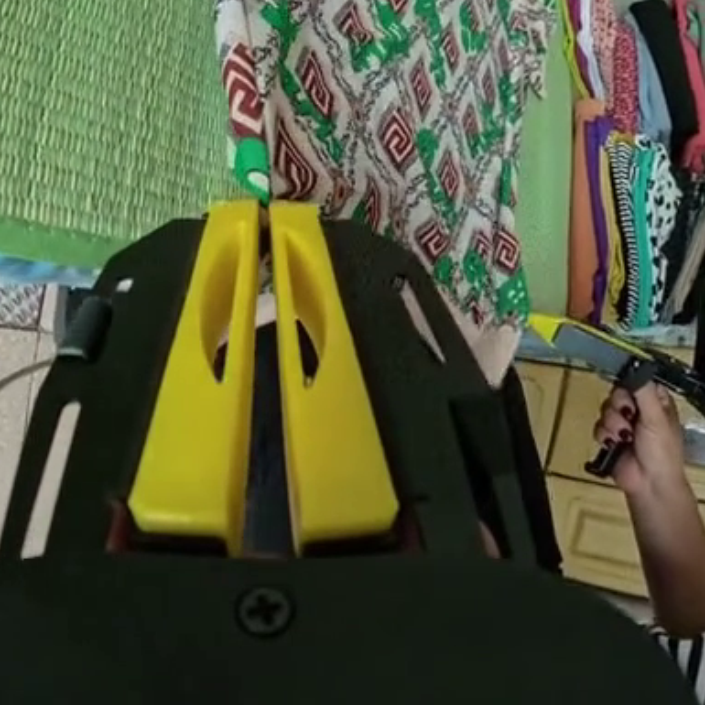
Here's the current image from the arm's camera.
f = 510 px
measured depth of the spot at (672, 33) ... 1361 millimetres
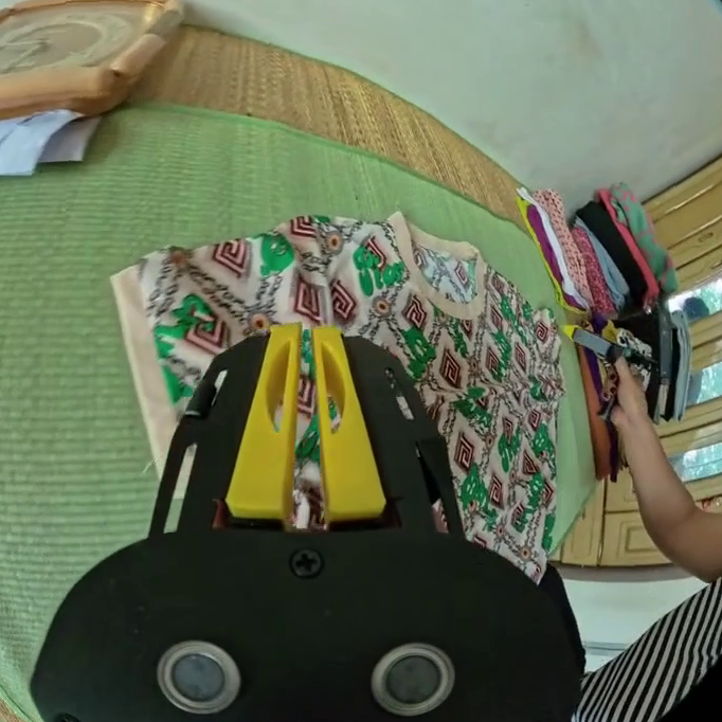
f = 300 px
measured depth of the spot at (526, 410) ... 522 millimetres
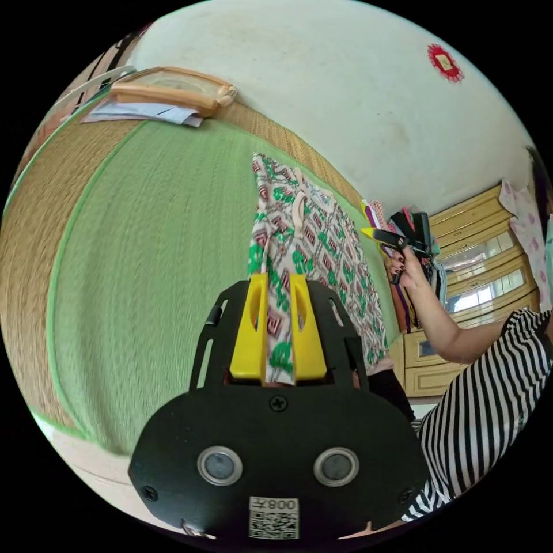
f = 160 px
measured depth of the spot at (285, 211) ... 439 millimetres
